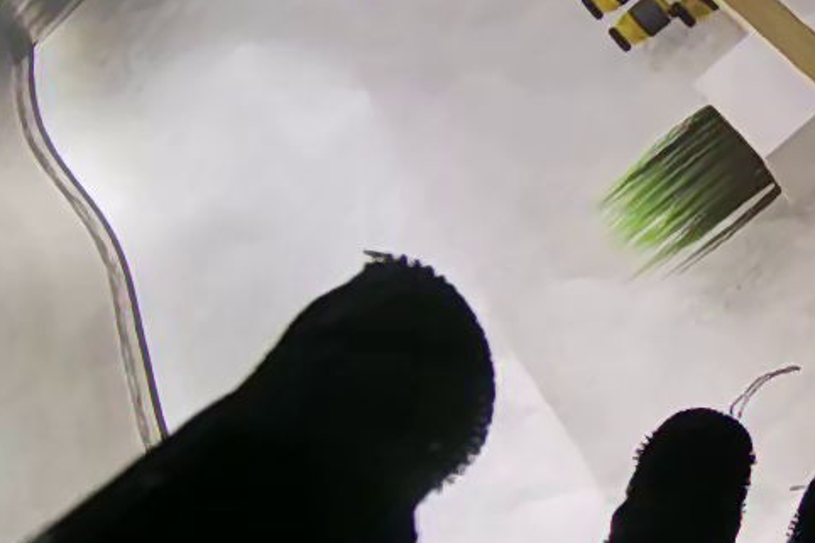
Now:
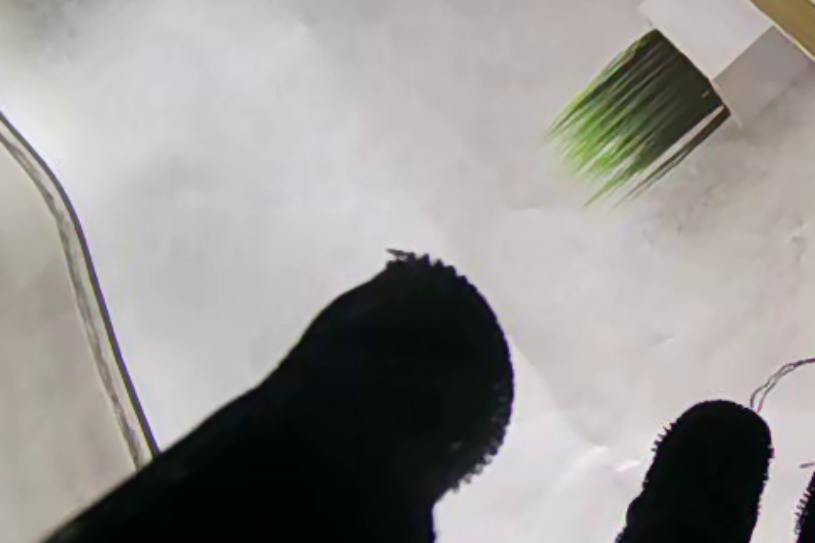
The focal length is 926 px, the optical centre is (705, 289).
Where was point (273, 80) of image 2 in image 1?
[328, 142]
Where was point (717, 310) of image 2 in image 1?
[762, 390]
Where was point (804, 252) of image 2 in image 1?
out of view
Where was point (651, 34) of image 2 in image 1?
[706, 110]
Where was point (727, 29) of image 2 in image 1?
[783, 107]
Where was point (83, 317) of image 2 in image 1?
[126, 368]
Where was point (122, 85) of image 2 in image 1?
[182, 141]
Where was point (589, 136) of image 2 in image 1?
[638, 208]
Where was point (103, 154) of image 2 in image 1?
[158, 207]
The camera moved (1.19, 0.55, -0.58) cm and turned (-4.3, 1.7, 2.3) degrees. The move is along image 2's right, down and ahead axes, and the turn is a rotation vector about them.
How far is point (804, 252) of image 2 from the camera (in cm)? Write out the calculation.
Match in image 1: out of view, so can't triangulate
Depth ≈ 58.3 cm
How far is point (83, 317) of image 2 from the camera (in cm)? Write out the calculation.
Match in image 1: (126, 368)
Lens distortion: small
Corrected for the turn = (126, 368) rotated by (4.3, -1.7, -2.3) degrees = (92, 323)
Shift in x = 92 − 83 = 9 px, too small to triangulate
Depth ≈ 89.2 cm
